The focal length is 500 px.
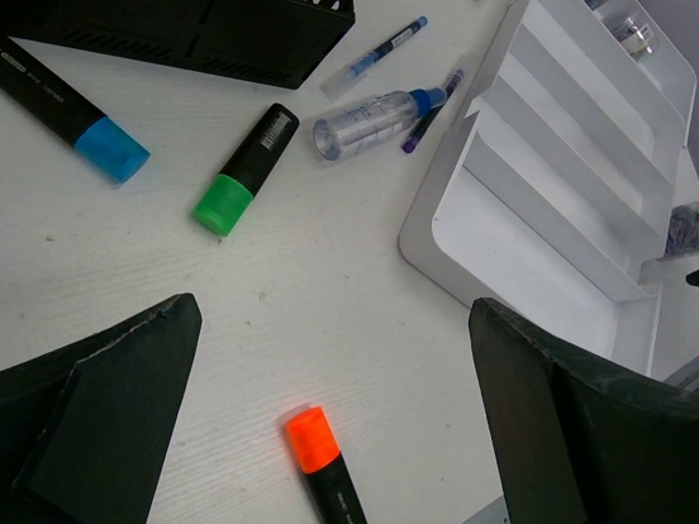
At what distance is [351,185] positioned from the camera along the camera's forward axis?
0.380 meters

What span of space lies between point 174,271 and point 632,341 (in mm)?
427

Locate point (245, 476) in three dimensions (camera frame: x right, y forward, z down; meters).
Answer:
(-0.063, 0.301, 0.129)

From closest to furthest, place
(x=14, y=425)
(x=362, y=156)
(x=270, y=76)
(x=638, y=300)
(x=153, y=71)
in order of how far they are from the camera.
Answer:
(x=14, y=425), (x=153, y=71), (x=270, y=76), (x=362, y=156), (x=638, y=300)

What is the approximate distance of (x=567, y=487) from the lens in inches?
3.29

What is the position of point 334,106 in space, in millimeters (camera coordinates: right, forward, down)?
(-11, 385, -121)

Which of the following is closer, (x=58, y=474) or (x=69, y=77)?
(x=58, y=474)

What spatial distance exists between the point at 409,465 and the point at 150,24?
33.3cm

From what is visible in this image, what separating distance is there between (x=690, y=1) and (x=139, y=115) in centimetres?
76.5

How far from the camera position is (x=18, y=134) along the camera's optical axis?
0.274 m

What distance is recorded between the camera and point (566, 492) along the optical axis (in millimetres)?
84

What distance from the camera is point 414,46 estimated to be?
443 millimetres

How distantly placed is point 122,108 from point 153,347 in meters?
0.238

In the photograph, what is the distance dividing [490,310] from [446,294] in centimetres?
27.9

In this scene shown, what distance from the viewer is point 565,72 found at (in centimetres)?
49.7

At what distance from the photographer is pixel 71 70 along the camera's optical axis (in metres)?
0.294

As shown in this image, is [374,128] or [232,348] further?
[374,128]

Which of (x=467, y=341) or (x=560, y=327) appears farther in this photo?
(x=560, y=327)

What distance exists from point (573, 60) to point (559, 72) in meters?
0.085

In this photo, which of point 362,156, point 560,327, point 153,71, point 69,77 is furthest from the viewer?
point 560,327

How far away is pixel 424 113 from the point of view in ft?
1.330

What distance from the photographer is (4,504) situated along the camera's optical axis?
2.77 inches

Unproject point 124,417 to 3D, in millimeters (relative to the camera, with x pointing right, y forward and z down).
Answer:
(-47, 105, 33)
